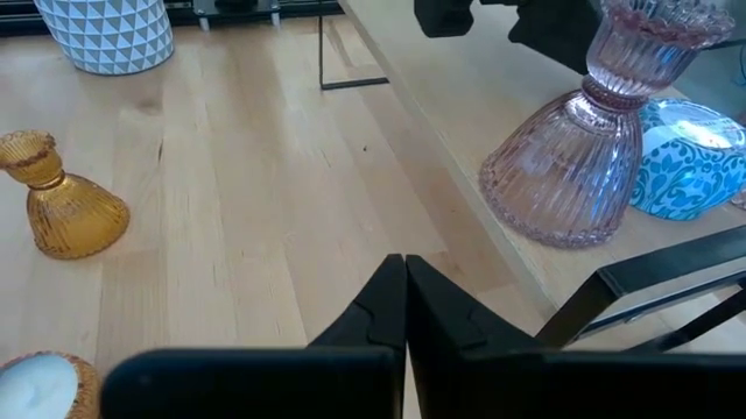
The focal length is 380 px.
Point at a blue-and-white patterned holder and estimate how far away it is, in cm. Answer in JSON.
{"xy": [692, 170], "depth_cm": 17.4}
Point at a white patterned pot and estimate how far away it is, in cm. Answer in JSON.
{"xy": [112, 34], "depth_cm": 43.1}
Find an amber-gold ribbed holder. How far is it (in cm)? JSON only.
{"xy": [78, 215], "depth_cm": 29.4}
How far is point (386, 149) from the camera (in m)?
0.423
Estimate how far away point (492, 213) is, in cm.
18.5
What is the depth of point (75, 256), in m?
0.301
